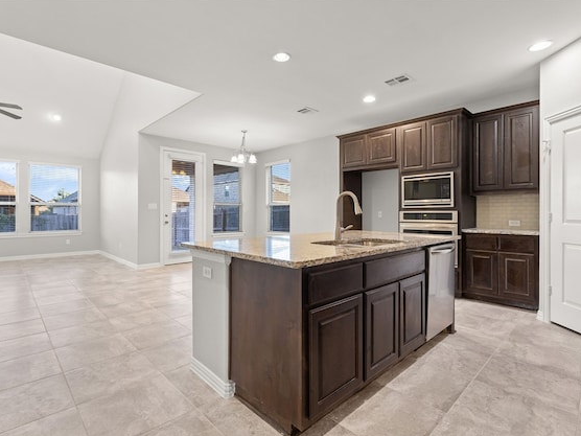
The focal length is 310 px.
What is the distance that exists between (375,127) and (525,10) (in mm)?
2891

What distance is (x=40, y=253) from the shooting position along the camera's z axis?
7.06 metres

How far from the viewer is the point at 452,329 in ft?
9.64

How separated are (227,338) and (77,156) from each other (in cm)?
779

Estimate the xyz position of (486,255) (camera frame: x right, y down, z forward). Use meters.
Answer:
(2.46, 0.47, 3.92)

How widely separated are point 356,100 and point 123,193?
16.6ft

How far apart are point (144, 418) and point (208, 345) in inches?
20.4

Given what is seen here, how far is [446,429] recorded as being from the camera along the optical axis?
5.28 feet

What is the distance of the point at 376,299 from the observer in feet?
6.33

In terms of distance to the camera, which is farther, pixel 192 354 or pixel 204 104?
pixel 204 104

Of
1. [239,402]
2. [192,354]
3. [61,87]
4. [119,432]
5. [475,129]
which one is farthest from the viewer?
[61,87]

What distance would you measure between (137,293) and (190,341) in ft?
6.52

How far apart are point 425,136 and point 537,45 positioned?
1566 millimetres

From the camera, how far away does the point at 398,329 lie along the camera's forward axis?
2.16 meters

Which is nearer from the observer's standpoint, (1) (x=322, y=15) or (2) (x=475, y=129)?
(1) (x=322, y=15)

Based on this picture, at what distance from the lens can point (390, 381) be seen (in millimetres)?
2086

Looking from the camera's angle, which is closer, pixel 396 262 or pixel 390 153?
pixel 396 262

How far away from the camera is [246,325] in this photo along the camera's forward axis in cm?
178

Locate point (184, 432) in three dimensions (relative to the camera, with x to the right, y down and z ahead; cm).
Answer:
(-54, 109, 156)

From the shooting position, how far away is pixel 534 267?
141 inches

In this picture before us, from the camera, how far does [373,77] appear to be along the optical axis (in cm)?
352

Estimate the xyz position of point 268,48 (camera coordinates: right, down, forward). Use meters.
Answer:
(-0.21, -1.59, 2.87)

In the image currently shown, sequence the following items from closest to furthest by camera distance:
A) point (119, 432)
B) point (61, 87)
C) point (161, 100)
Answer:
point (119, 432) → point (161, 100) → point (61, 87)
